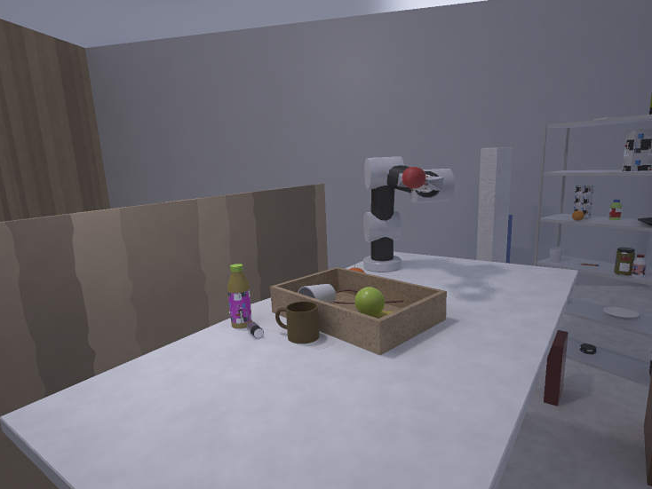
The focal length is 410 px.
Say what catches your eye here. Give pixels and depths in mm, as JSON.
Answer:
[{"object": "mug", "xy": [300, 322], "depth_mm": 906}, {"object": "bottle", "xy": [239, 298], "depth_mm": 999}]

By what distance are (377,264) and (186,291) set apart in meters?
0.672

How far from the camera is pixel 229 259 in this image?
1.504 metres

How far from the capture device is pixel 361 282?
3.929ft

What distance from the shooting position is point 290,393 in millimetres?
720

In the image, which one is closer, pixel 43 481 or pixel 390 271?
pixel 43 481

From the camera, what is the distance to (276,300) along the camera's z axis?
1092 mm

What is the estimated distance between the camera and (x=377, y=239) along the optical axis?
147.7 cm

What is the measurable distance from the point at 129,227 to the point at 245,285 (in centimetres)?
44.2

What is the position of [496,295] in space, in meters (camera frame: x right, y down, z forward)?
(0.492, 0.149, 1.179)

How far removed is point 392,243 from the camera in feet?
4.905

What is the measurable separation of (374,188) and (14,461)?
50.12 inches

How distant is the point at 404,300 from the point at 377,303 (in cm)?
16.7

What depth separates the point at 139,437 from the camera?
0.614 meters

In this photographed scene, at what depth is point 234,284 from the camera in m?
0.995

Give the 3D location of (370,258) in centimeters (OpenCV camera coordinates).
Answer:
(16.9, 5.4, 153.6)

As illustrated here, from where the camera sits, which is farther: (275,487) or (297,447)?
(297,447)

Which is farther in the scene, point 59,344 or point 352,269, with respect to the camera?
point 352,269
